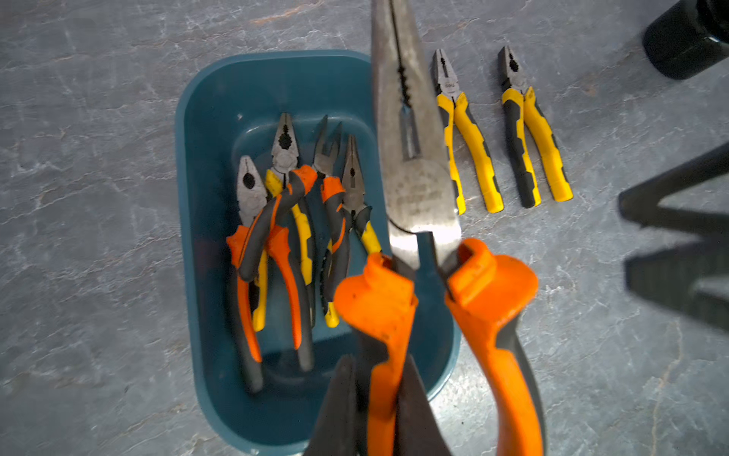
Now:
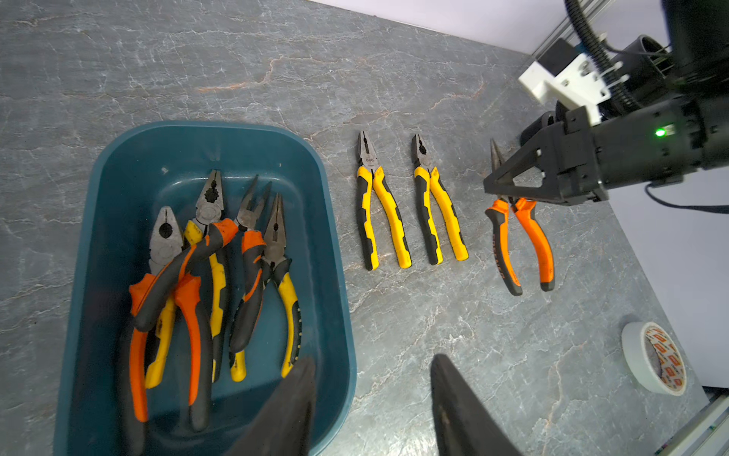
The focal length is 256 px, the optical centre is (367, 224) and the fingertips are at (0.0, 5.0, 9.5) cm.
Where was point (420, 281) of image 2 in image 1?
[512, 227]
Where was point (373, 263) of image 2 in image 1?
[459, 208]
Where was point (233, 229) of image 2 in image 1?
[312, 176]
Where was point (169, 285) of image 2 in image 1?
[263, 236]
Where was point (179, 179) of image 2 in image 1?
[251, 126]
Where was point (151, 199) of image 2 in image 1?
[230, 149]
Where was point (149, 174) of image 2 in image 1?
[224, 122]
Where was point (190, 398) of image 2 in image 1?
[295, 342]
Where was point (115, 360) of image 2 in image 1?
[226, 306]
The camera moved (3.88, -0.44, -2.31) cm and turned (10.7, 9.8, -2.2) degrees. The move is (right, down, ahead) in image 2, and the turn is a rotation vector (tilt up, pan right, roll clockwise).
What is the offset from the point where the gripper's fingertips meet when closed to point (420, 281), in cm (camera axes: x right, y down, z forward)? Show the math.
In image 1: (512, 227)
Lens distortion: small
With the camera's turn undone = (512, 227) rotated by (-10.7, -9.8, 2.2) degrees = (460, 278)
Shift in x = 460 - 420 = 40 px
Pixels from centre = 460 - 367 = 93 px
Depth = (focal length * move right - pixels from centre * move ahead) / shift = (256 * 3.88 - 93 * (-2.31)) / 40 = (993.28 - (-214.83)) / 40 = 1208.11 / 40 = 30.2 cm
Right of the camera ≈ 6.3 cm
Down from the camera ≈ 6.2 cm
From the fingertips = (right, down, depth) - fingertips = (6.3, 6.2, 30.2) - (0.0, 5.0, 9.5) = (6.3, 1.2, 20.7) cm
Between the fingers? no
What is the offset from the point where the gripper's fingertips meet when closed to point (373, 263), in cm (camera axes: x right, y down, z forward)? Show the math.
In image 1: (459, 208)
Lens distortion: small
With the camera's turn undone = (459, 208) rotated by (-10.7, -9.8, 2.2) degrees = (412, 258)
Shift in x = 412 - 373 = 39 px
Pixels from centre = 412 - 367 = 45 px
Depth = (focal length * move right - pixels from centre * move ahead) / shift = (256 * 3.88 - 45 * (-2.31)) / 39 = (993.28 - (-103.95)) / 39 = 1097.23 / 39 = 28.1 cm
Right of the camera ≈ 0.6 cm
Down from the camera ≈ 4.0 cm
From the fingertips = (right, down, depth) - fingertips = (0.6, 4.0, 28.1) - (0.0, 5.0, 9.5) = (0.6, -1.0, 18.6) cm
Between the fingers? no
